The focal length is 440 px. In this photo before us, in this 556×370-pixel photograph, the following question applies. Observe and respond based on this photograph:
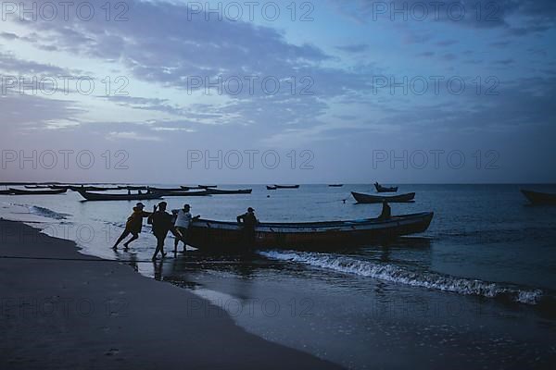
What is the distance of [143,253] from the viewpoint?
15477mm

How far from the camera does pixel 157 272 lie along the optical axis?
11.7 meters

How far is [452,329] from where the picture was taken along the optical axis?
6.88 metres

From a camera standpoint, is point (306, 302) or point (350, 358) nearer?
point (350, 358)

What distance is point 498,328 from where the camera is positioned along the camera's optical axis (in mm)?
7066

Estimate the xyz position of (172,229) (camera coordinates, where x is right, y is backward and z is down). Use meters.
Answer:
(-3.91, -16.27, 1.67)

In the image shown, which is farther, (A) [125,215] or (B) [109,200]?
(B) [109,200]

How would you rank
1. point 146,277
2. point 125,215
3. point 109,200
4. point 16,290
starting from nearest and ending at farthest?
point 16,290 < point 146,277 < point 125,215 < point 109,200

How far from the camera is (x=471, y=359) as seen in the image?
5562 mm

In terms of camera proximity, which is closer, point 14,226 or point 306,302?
point 306,302

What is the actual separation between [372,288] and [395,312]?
7.91 ft

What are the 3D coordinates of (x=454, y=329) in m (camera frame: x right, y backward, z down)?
(2.78, -6.89, 2.28)

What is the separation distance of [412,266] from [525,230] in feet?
63.4

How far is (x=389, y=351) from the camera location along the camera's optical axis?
228 inches

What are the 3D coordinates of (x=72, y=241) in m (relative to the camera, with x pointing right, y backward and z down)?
(-8.39, -17.91, 2.33)

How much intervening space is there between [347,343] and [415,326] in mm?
1616

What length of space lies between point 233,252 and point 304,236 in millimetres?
3296

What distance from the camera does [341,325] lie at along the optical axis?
693cm

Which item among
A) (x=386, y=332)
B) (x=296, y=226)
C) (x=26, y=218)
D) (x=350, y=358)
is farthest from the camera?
(x=26, y=218)

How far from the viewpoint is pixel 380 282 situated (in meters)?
11.3

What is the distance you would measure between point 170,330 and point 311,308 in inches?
110

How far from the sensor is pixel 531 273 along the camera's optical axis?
1411cm

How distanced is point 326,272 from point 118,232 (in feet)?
48.9
